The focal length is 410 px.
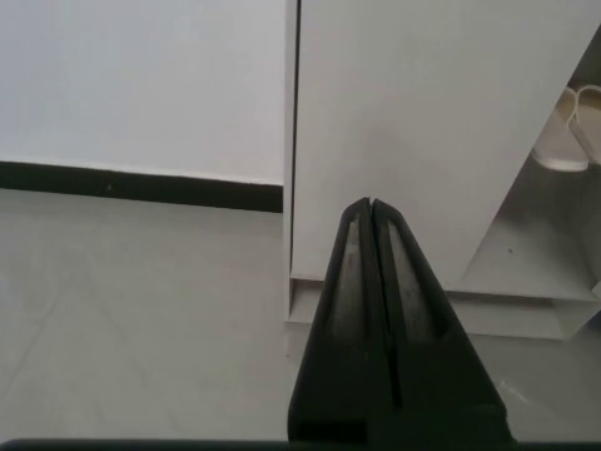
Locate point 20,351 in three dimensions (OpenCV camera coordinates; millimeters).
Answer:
(-400, 181, 626)

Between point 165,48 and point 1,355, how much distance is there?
1.634 feet

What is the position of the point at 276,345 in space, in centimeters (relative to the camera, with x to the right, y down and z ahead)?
(-3.7, 18.3, 63.7)

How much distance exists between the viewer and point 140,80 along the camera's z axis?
660 mm

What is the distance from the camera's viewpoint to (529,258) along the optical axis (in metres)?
0.61

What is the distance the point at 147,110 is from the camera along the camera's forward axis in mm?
697

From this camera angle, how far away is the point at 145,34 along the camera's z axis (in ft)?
2.00

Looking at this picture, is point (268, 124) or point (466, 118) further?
point (268, 124)

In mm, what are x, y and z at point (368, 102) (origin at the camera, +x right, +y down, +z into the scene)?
(60, -108, 360)

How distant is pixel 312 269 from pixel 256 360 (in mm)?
187

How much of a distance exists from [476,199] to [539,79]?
0.14 m

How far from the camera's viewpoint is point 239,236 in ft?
2.56

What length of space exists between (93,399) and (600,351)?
2.577 feet

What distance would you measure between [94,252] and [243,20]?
463mm

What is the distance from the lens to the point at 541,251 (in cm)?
62.1

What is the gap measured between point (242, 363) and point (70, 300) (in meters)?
0.30

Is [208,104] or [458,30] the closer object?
[458,30]

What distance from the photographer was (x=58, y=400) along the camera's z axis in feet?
1.90

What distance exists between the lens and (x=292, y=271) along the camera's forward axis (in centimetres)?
53.8

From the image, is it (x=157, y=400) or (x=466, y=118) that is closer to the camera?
(x=466, y=118)

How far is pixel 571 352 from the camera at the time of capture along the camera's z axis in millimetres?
645
